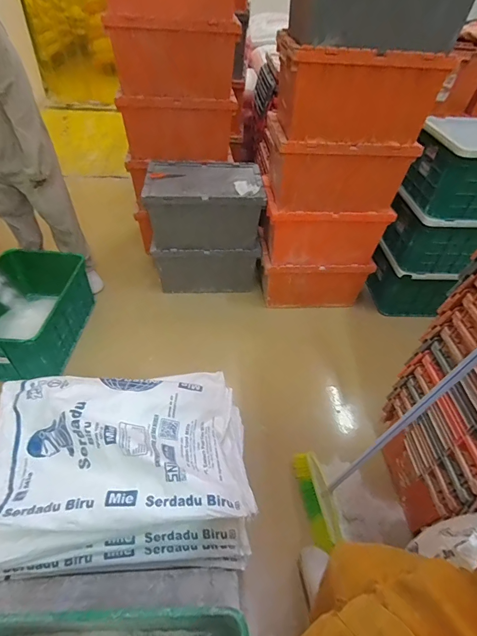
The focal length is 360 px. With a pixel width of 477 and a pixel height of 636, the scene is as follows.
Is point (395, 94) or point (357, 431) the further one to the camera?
point (357, 431)

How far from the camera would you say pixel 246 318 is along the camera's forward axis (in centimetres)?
199.1

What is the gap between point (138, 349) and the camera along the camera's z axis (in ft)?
6.314

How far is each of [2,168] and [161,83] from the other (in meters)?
0.896

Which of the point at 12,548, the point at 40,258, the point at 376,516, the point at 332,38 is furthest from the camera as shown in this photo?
the point at 40,258

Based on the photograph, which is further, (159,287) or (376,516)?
(159,287)

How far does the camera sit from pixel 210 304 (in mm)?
2091

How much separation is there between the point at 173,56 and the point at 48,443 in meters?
1.804

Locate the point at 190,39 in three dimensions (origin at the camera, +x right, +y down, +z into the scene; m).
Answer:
(-0.226, -1.313, 1.684)

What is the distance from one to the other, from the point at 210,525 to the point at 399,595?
828 millimetres

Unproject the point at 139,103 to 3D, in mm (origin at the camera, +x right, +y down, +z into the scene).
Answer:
(-512, -1104, 1844)

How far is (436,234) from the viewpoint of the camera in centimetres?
183.9

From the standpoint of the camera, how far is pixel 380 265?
2257mm

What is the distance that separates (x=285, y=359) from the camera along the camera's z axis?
1.826 m

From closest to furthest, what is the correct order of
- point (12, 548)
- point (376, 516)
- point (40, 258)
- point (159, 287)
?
point (12, 548) → point (376, 516) → point (40, 258) → point (159, 287)

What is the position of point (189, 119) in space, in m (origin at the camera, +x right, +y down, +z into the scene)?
(-0.257, -1.042, 1.880)

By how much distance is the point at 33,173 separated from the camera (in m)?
1.720

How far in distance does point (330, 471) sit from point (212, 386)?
2.192ft

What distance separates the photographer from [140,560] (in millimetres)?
1017

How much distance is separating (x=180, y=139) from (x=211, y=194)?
47.7cm

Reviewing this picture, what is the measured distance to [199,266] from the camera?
2.083m

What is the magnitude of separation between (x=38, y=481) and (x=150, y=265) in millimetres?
1766

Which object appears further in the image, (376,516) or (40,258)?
(40,258)
